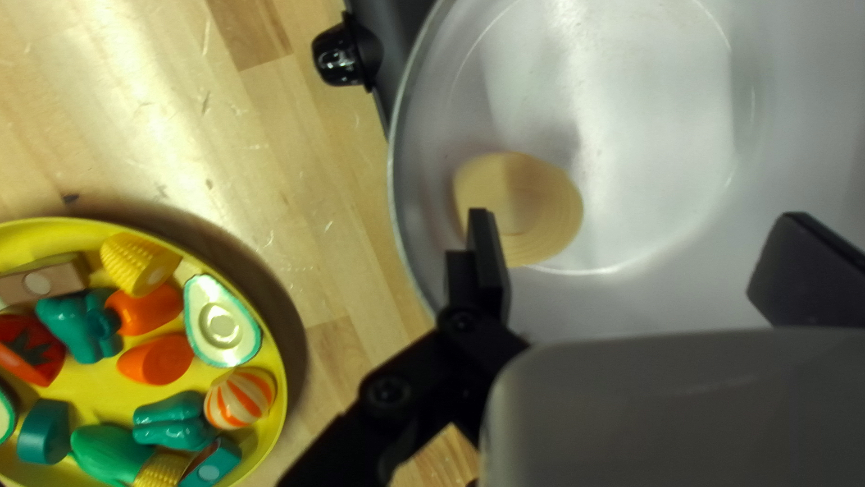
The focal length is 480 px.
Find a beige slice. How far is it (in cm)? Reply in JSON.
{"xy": [509, 183], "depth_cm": 21.9}
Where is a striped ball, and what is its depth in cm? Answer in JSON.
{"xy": [241, 394], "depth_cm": 34.4}
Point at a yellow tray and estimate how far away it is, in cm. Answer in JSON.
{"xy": [91, 386], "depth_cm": 35.8}
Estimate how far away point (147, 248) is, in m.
0.293
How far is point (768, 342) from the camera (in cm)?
7.6
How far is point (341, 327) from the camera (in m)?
0.356
